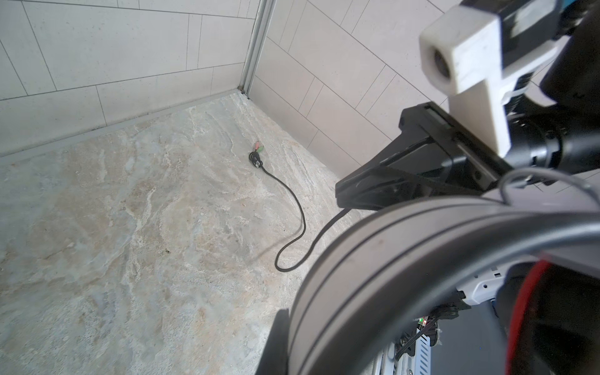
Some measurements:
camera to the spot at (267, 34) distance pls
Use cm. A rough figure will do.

The depth of the spot at (267, 34) is 67 cm.

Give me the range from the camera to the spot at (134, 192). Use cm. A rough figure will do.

The camera is separated from the spot at (134, 192) by 40 cm.

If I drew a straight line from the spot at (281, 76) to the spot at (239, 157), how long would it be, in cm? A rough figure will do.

The spot at (281, 76) and the spot at (239, 157) are 34 cm apart.

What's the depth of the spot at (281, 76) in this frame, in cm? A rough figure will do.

The estimated depth of the spot at (281, 76) from the camera is 72 cm.

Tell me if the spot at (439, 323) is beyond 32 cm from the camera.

yes

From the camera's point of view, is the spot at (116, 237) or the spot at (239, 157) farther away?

For the spot at (239, 157) versus the spot at (116, 237), the deeper object is the spot at (239, 157).

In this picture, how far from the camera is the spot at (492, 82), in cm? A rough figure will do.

The depth of the spot at (492, 82) is 11 cm.

